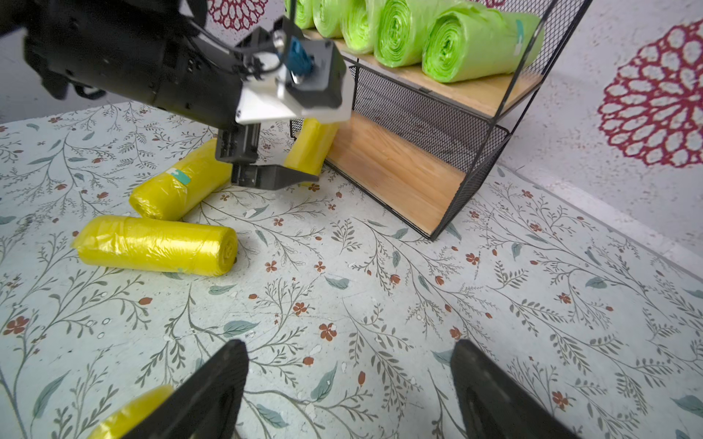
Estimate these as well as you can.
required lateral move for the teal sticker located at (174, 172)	left
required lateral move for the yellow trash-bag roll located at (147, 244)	left
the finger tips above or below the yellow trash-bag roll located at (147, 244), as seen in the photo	below
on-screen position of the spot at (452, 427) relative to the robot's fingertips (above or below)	below
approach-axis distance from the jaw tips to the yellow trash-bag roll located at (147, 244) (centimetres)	13.3
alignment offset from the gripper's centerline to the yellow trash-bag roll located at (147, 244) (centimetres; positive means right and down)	[-19.3, 4.0]
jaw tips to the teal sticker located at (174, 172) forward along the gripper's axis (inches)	8.4
